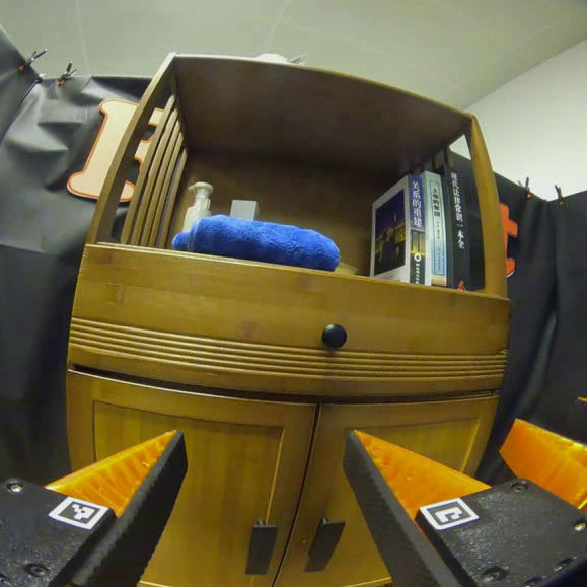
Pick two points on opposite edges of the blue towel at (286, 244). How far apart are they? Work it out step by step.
True size ≈ 17.2 cm
Opposite edges: (189, 231), (339, 252)
Size in pixels = √((339 - 189)² + (252 - 231)²) = 151 px
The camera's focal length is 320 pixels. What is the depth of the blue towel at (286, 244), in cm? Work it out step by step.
Depth = focal length · true size / size in pixels = 320 · 17.2 / 151 = 36.5 cm
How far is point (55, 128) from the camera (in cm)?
61.0
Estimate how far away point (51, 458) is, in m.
0.507
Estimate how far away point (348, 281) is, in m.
0.322
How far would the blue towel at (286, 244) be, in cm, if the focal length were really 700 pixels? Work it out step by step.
Depth = focal length · true size / size in pixels = 700 · 17.2 / 151 = 79.7 cm
